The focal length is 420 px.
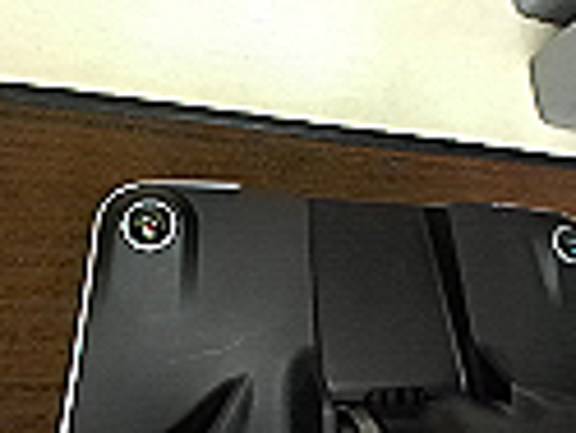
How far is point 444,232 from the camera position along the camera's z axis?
53.4 centimetres

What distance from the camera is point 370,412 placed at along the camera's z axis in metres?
0.391

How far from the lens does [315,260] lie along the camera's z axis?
1.669ft

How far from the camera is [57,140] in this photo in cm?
69.0

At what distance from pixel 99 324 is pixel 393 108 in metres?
0.720

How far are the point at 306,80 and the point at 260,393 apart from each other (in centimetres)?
65.1

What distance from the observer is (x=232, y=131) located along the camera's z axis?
0.799 meters

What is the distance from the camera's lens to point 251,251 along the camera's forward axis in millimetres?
462

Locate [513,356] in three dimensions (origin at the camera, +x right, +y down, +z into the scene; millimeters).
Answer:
(266, 166, 478)

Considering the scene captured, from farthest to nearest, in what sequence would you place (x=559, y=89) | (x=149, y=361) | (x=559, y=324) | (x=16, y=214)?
1. (x=559, y=89)
2. (x=16, y=214)
3. (x=559, y=324)
4. (x=149, y=361)

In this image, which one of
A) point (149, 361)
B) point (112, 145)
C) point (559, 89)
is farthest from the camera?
point (559, 89)

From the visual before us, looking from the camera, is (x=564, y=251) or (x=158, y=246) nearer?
(x=158, y=246)

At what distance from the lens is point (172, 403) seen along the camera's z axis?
1.318ft

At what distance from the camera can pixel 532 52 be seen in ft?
3.327

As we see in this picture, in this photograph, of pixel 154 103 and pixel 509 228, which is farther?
pixel 154 103

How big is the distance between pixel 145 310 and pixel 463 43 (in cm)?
94.0

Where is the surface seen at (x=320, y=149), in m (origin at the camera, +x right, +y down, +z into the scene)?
(0.064, -0.132, 0.825)

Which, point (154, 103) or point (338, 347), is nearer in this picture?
point (338, 347)

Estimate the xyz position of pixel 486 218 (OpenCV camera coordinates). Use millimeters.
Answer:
(264, 3, 542)

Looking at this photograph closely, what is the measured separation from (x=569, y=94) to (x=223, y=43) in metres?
0.773

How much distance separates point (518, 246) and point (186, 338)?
42.9 centimetres

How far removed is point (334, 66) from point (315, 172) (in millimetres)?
260

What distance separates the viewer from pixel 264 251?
464 millimetres
